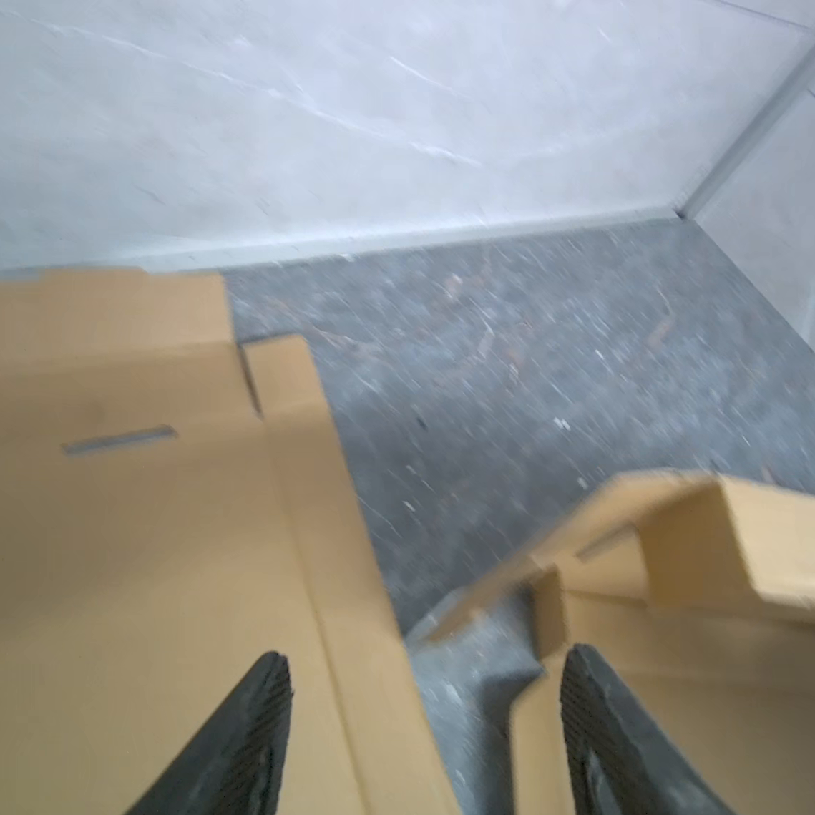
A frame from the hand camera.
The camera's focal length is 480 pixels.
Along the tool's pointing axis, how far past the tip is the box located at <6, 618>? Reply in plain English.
The box located at <6, 618>: 10.5 cm.
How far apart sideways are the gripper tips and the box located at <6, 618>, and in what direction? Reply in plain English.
For the box located at <6, 618>: 20.0 cm to the left.
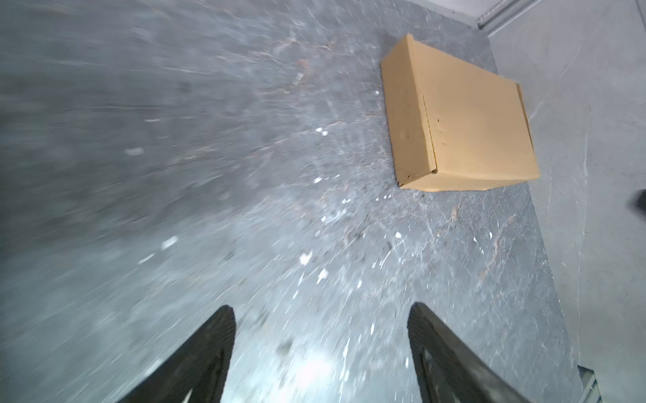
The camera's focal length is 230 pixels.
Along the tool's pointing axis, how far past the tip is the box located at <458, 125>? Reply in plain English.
The box: 22.8 cm.
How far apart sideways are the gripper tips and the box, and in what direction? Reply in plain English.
For the box: 17.7 cm to the right.
